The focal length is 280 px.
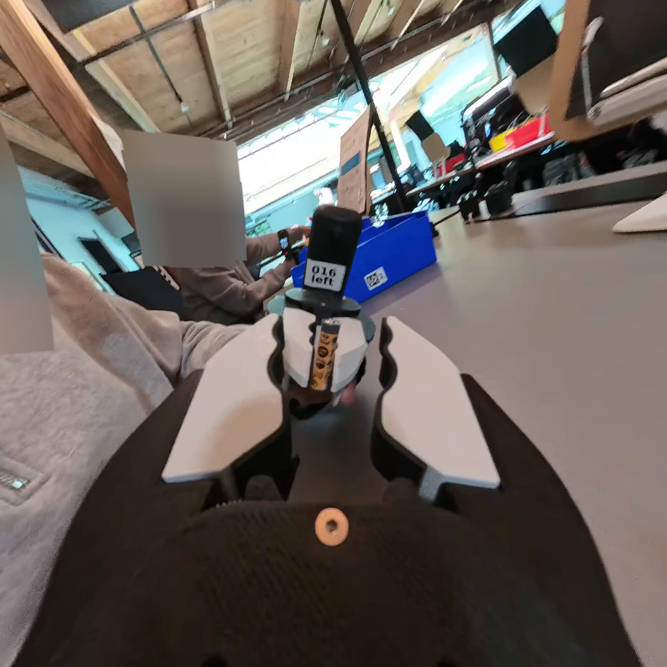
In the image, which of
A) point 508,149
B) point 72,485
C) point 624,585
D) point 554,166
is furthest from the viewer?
point 554,166

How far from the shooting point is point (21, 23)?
1.35 m

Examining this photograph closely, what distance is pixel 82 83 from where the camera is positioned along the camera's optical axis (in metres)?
3.29

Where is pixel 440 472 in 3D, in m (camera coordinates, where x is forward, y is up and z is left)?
(0.064, -0.032, -0.025)

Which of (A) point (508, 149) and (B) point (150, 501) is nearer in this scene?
(B) point (150, 501)

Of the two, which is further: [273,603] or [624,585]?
[624,585]

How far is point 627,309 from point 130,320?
505 mm

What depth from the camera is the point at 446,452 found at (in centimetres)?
6.8

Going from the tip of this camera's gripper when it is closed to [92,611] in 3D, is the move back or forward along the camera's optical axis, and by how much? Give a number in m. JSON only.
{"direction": "back", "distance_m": 0.104}

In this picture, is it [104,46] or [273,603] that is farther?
[104,46]

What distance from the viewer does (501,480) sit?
6.3 centimetres

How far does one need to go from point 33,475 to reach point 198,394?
186 mm

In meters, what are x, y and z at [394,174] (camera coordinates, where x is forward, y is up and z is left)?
(1.620, 0.922, -0.351)

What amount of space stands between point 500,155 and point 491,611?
2625 mm

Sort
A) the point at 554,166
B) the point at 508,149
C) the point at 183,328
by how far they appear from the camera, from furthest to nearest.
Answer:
the point at 554,166 > the point at 508,149 > the point at 183,328

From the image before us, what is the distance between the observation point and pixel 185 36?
338.6cm

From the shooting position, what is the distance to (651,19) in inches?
9.88

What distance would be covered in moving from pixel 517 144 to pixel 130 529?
2.61 meters

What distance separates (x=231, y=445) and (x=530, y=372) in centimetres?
23.9

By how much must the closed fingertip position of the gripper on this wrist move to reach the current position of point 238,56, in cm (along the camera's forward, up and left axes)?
(399.3, 408.5, 140.0)

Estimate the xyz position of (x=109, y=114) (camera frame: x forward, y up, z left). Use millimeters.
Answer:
(4001, 3127, 3196)

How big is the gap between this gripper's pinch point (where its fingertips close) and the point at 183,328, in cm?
36.6

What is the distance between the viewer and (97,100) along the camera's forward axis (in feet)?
11.97

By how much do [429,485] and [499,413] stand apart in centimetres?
3.1

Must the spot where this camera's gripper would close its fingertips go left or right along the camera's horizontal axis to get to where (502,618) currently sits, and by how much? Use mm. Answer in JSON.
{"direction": "right", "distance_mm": 25}

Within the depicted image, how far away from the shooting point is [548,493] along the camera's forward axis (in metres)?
0.06

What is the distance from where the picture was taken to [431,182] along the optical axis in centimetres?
268.2
